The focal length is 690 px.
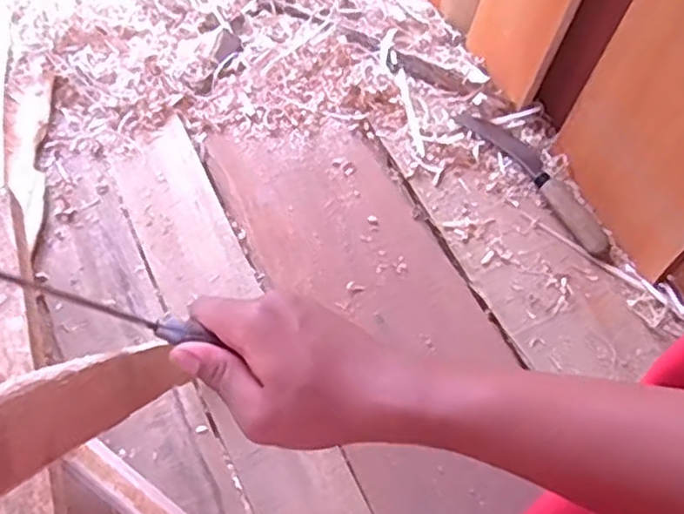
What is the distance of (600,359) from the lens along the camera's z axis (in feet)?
2.020

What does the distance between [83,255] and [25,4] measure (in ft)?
0.985

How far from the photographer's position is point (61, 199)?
0.656m

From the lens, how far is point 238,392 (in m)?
0.367

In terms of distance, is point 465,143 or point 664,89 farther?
point 465,143

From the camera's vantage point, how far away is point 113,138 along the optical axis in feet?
2.284

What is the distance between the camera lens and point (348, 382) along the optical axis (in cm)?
35.7

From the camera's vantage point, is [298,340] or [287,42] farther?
[287,42]

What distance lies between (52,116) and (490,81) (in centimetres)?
46.0

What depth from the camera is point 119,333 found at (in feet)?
1.960

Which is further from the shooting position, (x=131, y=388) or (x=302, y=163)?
(x=302, y=163)

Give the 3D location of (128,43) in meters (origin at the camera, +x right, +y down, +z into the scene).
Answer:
(-0.226, -0.225, 0.730)

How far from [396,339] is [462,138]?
9.25 inches

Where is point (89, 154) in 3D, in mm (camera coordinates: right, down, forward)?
(-252, -102, 688)

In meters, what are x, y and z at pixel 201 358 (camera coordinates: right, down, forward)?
(-0.076, 0.055, 0.372)

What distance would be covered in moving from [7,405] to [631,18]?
0.529 meters

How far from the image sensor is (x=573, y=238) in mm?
671

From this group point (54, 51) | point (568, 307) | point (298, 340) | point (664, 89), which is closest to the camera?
point (298, 340)

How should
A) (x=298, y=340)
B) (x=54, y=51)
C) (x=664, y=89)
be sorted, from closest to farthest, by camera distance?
(x=298, y=340) < (x=664, y=89) < (x=54, y=51)

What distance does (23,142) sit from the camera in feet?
2.195

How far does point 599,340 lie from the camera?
2.049ft

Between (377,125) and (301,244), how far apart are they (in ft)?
0.541

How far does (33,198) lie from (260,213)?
0.211m
